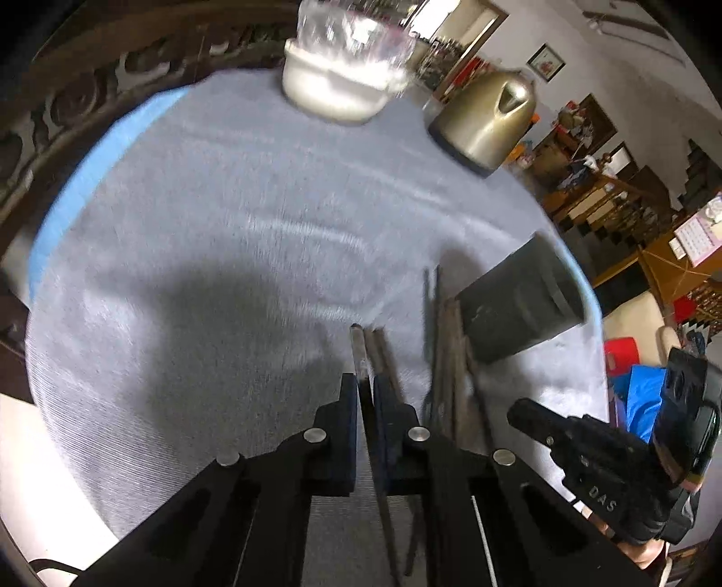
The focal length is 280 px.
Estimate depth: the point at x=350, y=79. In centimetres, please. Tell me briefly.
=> Looks like 27.9 centimetres.
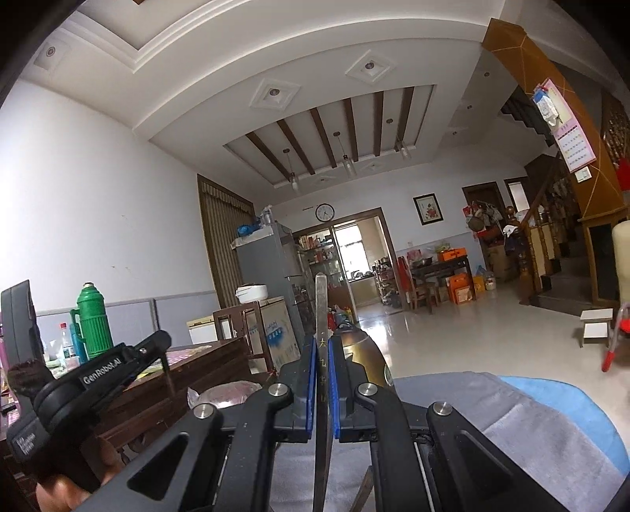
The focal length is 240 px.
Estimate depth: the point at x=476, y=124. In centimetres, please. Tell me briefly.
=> Looks like 302.9 centimetres.
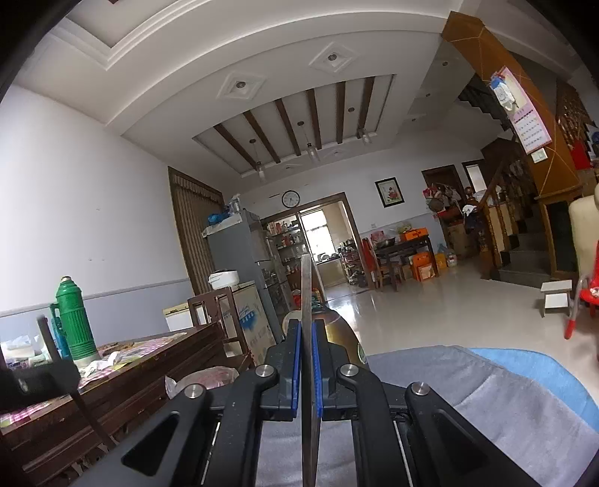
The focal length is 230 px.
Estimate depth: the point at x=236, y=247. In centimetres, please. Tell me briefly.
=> Looks like 288.0 centimetres.
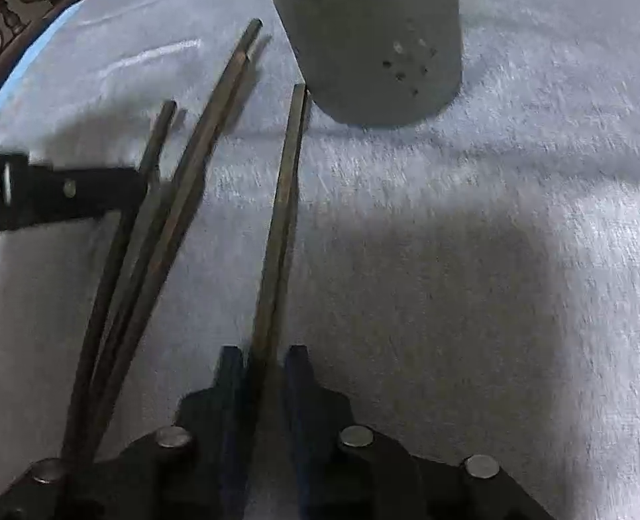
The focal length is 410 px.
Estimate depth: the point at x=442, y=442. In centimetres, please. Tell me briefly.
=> Looks like 10.6 centimetres.
